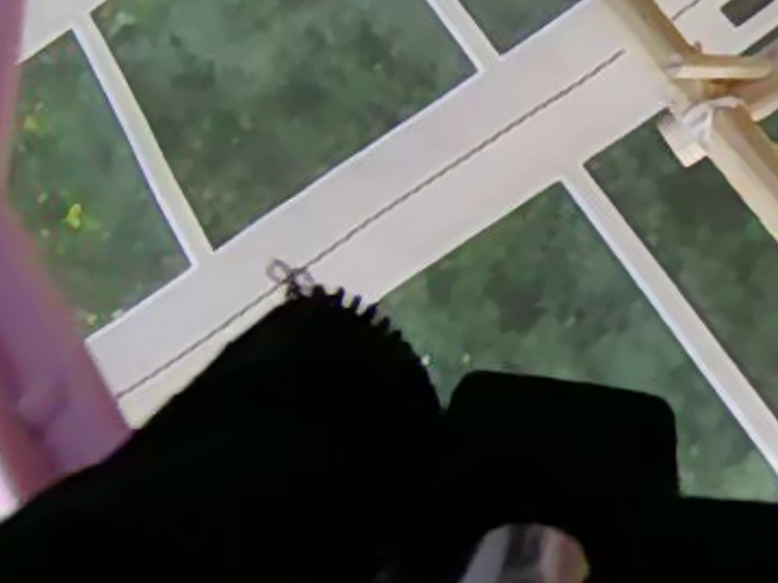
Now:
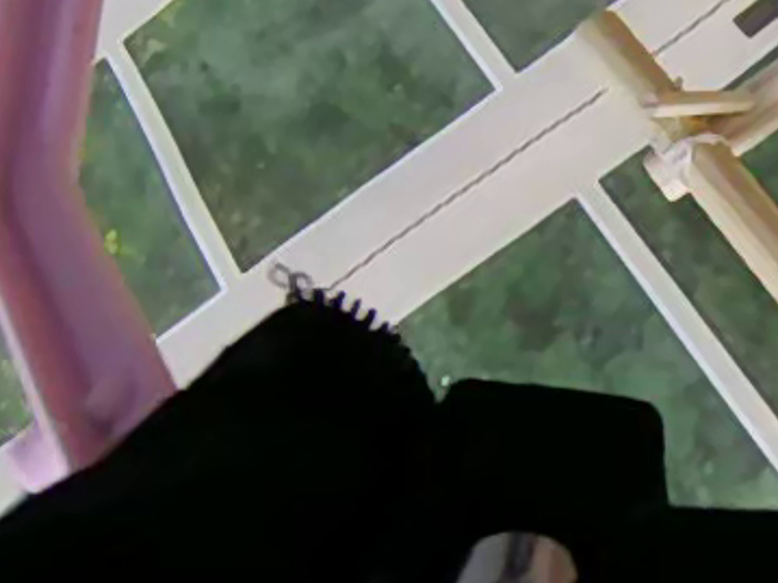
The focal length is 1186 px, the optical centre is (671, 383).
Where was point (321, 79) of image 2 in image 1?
[298, 56]
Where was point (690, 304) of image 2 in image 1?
[675, 287]
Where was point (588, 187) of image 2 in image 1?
[572, 170]
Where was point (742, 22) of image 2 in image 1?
[729, 11]
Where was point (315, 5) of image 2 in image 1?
out of view
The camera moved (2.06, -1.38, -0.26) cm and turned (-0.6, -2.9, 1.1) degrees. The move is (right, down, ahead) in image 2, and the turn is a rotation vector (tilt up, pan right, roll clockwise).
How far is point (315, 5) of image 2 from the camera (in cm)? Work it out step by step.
Match in image 1: out of view, so can't triangulate
Estimated depth ≈ 66.7 cm
